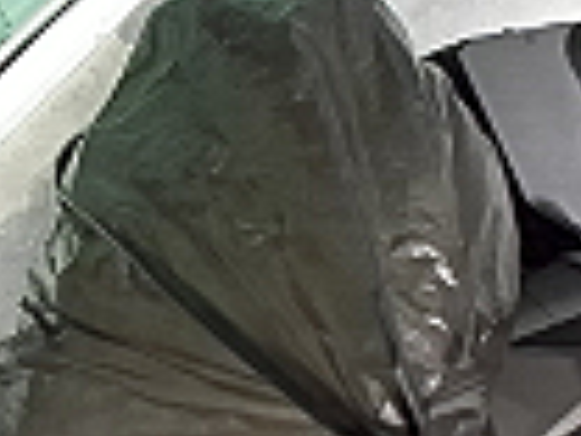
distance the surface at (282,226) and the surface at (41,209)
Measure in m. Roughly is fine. 0.65 m
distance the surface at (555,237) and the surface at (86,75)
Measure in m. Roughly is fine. 0.66 m
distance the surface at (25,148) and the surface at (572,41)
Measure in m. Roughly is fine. 0.70 m
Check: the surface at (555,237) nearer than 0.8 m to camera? yes
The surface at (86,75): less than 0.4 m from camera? no
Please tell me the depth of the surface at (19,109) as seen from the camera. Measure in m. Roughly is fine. 0.71 m
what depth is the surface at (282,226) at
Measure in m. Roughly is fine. 0.16 m
